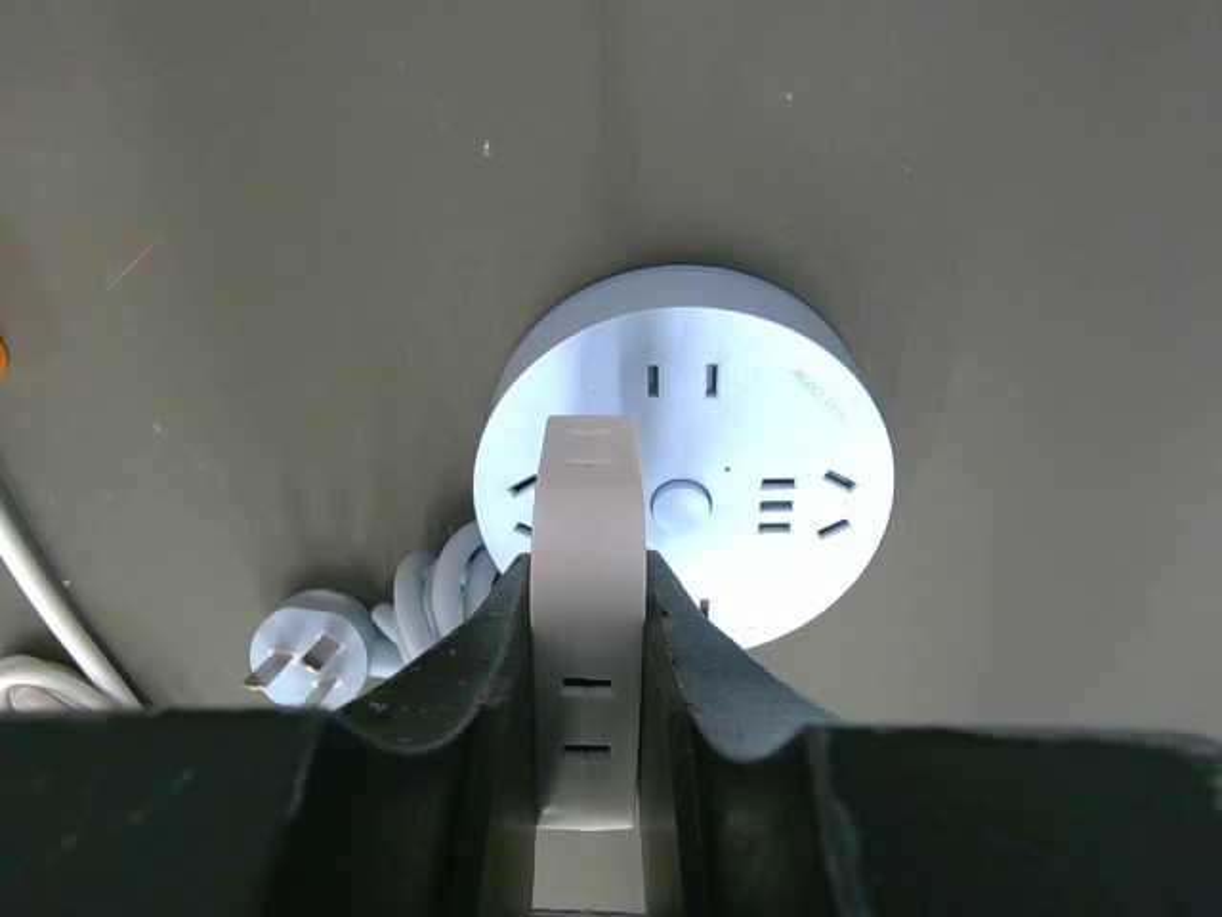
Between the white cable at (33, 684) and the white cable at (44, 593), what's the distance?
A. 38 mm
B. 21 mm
A

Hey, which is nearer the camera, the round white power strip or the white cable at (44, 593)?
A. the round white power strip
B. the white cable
A

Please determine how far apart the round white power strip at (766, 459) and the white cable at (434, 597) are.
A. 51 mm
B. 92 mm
B

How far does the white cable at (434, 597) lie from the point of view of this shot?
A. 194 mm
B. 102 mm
A

